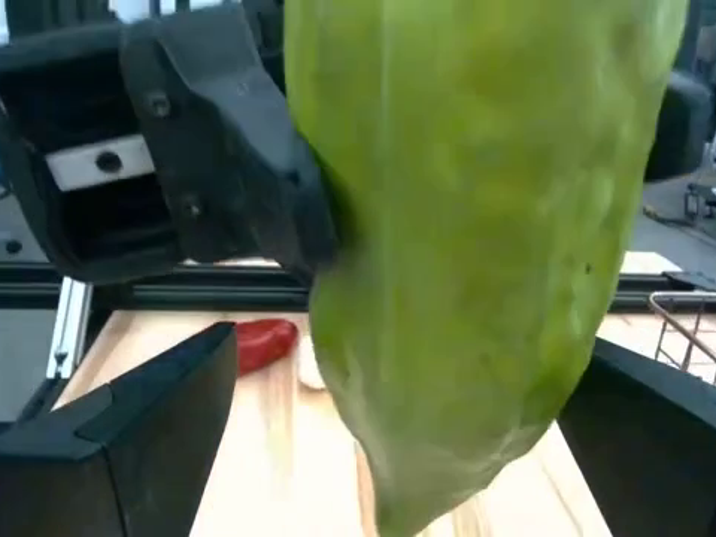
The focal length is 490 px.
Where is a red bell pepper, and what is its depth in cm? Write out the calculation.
Pixel: (269, 334)
Edge pixels: (265, 319), (269, 364)
Span in pixels = sqrt((269 - 265)**2 + (364 - 319)**2) = 45 px
Actual span ~ 4.2 cm
Depth = focal length * actual span / span in pixels = 490 * 4.2 / 45 = 45.7 cm
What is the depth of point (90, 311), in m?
0.492
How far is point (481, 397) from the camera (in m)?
0.073
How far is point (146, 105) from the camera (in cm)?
10.6
